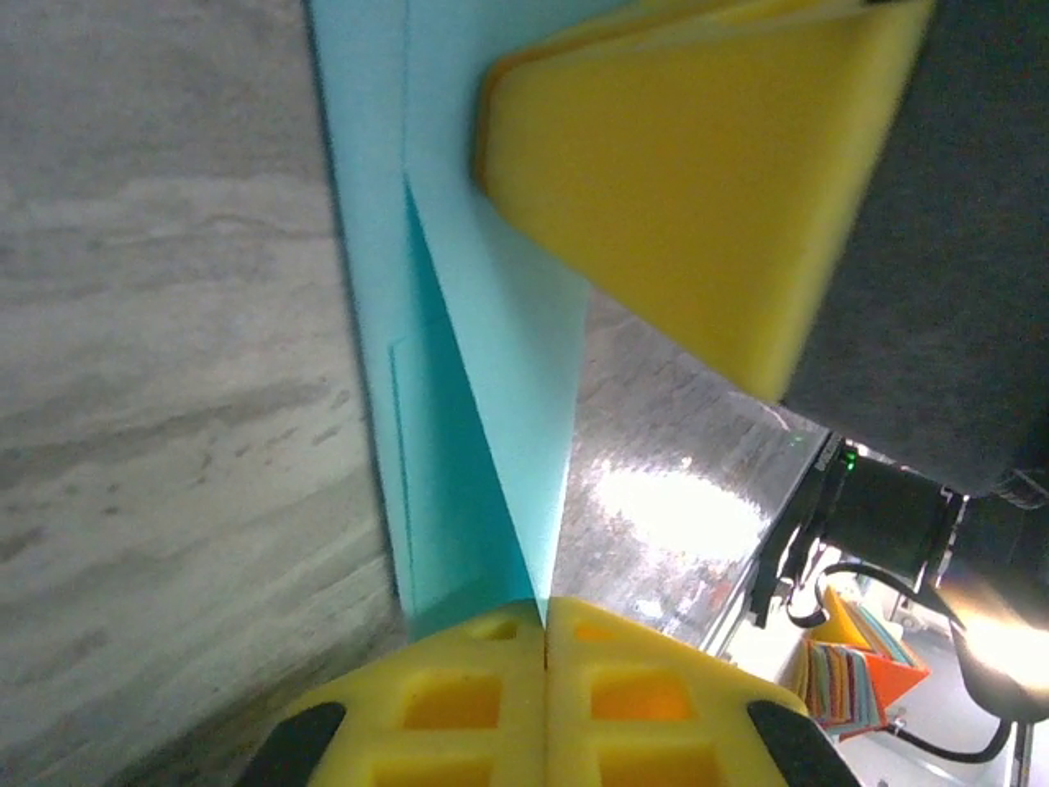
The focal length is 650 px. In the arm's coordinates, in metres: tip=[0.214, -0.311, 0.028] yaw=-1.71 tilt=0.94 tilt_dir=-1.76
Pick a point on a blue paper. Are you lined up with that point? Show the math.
Blue paper: pixel (467, 312)
Going straight down, the gripper lands at: (471, 596)
Gap right in the picture ≈ 0.004 m
Gap up in the picture ≈ 0.046 m
Picture right, in the arm's axes = (cos(yaw), sin(yaw)) = (cos(-1.71), sin(-1.71)) = (-0.139, -0.990)
Picture up, in the arm's axes = (-sin(yaw), cos(yaw)) = (0.990, -0.139)
Move = gap right × picture right + gap up × picture up = 0.004 × (-0.139, -0.990) + 0.046 × (0.990, -0.139) = (0.045, -0.010) m
Target = tip + move = (0.214, -0.311) + (0.045, -0.010) = (0.259, -0.321) m
Length of the move = √(0.045² + (-0.010)²) = 0.046 m
Lined up (within 0.02 m)? 0.046 ≥ 0.02, so no
